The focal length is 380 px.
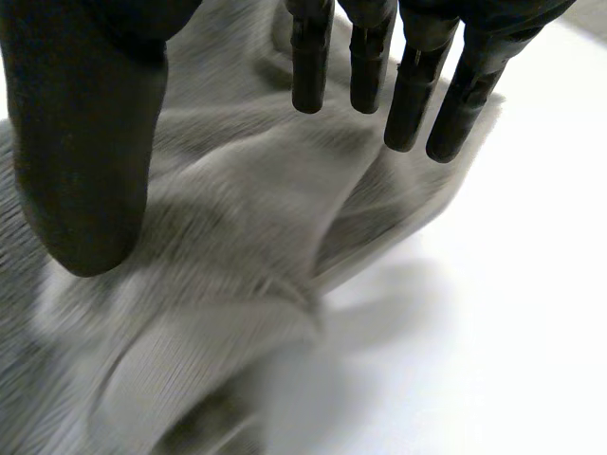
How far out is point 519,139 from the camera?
358mm

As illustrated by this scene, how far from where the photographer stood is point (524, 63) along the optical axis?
505 mm

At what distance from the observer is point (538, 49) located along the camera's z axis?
22.02 inches

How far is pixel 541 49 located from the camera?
1.845 ft

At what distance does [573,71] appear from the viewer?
0.52 meters

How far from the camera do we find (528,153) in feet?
1.13

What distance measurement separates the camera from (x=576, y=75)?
0.51 metres

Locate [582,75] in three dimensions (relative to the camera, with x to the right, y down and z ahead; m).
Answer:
(0.395, -0.208, 0.517)

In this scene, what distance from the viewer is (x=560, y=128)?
38.6 cm

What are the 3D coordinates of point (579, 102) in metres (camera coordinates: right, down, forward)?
(0.336, -0.146, 0.445)

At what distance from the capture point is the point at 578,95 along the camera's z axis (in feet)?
1.52
